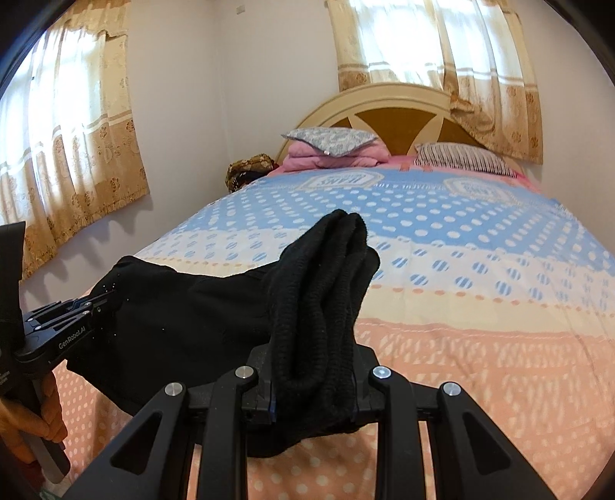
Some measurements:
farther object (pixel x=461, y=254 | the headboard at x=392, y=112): The headboard at x=392, y=112
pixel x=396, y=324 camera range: 27 centimeters
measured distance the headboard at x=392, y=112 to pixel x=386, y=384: 164 centimeters
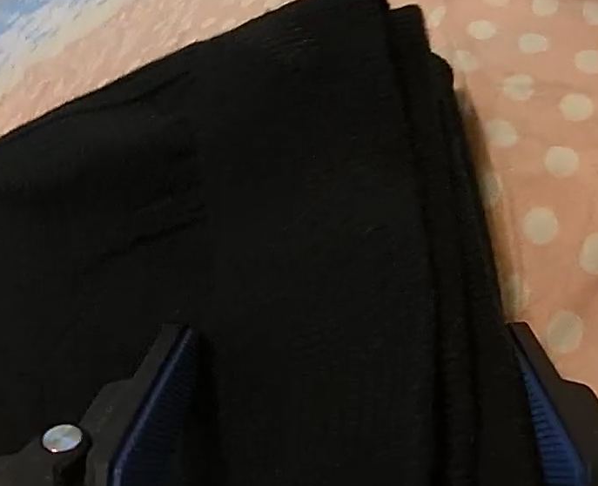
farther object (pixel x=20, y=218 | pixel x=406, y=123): Pixel x=20, y=218
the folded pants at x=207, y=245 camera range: 13 centimeters
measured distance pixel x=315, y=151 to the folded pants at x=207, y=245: 3 centimeters
